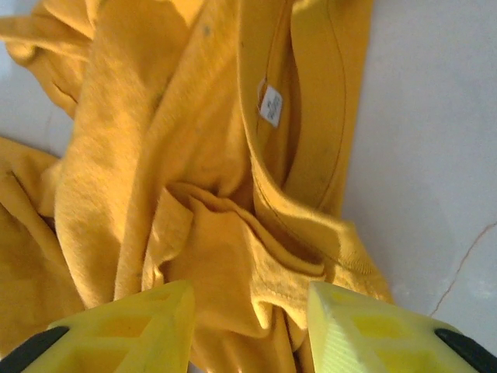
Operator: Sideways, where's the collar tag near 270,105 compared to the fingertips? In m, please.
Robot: right 0.009
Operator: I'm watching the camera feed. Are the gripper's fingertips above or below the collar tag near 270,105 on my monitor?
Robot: below
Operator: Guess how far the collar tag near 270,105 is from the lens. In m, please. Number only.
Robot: 0.138
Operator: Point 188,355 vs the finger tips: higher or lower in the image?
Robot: lower
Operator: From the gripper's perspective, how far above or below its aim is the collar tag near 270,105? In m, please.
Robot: up 0.043
